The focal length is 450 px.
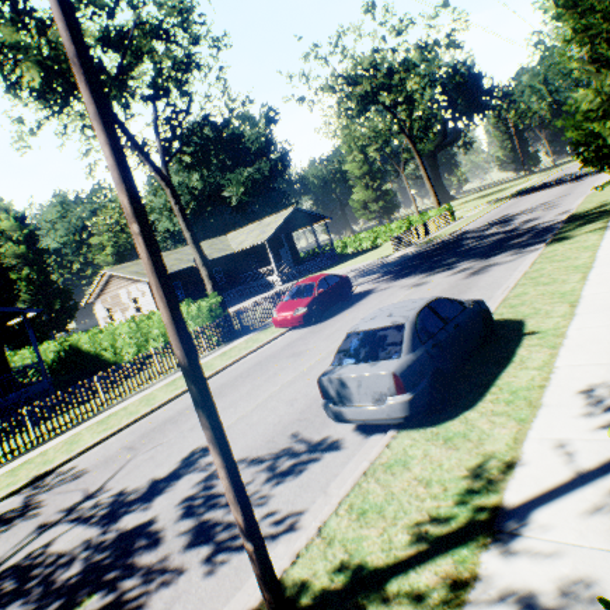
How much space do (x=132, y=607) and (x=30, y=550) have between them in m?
3.49

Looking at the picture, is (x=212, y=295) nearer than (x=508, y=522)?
No

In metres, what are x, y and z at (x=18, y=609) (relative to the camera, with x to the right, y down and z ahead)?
(-3.95, 4.14, 6.37)

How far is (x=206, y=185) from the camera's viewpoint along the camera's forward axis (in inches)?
2347

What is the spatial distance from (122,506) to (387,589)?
562 cm

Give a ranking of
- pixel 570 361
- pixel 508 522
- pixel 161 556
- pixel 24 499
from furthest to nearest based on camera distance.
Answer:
pixel 24 499 > pixel 570 361 > pixel 161 556 > pixel 508 522

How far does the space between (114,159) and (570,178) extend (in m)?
56.7

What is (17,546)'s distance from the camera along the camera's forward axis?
26.9ft

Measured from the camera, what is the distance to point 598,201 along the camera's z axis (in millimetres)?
25127

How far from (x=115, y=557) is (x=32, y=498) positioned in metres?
4.83

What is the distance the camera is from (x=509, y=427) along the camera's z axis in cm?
661

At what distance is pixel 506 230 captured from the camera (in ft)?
87.4

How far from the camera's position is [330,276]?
2077cm

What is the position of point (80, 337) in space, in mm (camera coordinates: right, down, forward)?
(-15147, 2059, 29608)

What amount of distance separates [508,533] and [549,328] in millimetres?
5932

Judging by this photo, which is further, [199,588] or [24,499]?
[24,499]

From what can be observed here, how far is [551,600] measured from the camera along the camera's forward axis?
4.01 meters

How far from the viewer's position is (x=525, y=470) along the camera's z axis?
5644 millimetres

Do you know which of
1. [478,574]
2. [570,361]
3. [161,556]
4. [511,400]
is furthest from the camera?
[570,361]

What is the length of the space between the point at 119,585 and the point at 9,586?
7.41 feet

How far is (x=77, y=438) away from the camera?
13.5m

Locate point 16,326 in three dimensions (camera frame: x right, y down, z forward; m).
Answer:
(-36.65, 2.49, 55.11)

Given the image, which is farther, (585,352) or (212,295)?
(212,295)
